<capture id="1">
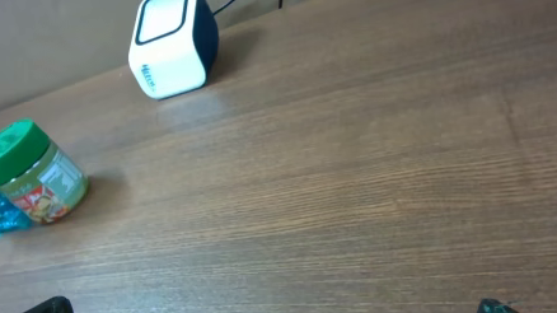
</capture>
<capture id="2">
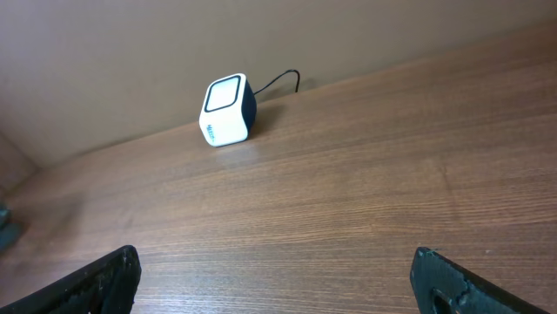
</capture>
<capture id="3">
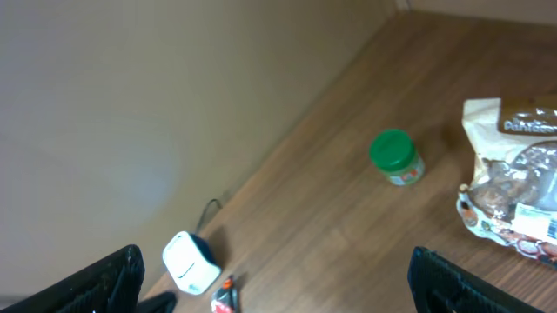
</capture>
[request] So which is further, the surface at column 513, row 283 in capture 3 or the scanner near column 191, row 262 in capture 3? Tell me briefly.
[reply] That's the scanner near column 191, row 262 in capture 3.
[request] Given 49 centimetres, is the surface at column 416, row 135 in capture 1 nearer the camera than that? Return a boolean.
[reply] True
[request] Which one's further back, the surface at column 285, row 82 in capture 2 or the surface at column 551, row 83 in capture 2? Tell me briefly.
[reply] The surface at column 285, row 82 in capture 2 is deeper.
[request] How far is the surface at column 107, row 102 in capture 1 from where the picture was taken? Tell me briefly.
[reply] Its depth is about 57.0 centimetres.
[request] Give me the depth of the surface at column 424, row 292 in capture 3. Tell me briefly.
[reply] I'd estimate 8.5 centimetres.
